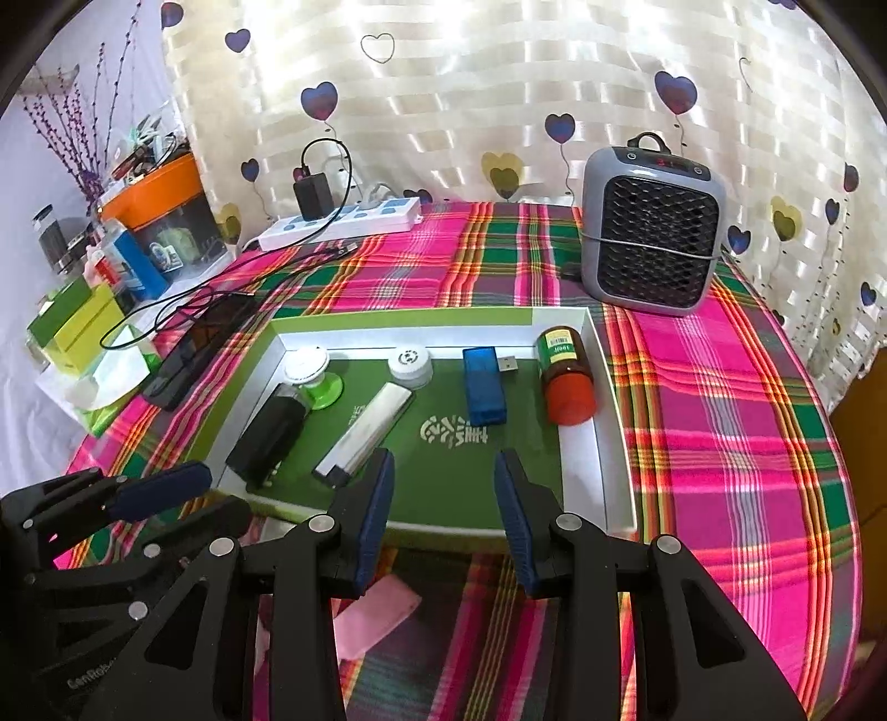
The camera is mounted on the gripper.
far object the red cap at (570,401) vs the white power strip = the white power strip
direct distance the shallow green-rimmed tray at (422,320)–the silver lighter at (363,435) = 9 centimetres
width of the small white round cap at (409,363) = 3 centimetres
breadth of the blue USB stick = 2 centimetres
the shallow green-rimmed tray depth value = 23 centimetres
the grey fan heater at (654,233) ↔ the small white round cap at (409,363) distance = 20 centimetres
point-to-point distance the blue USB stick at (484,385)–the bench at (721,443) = 16 centimetres
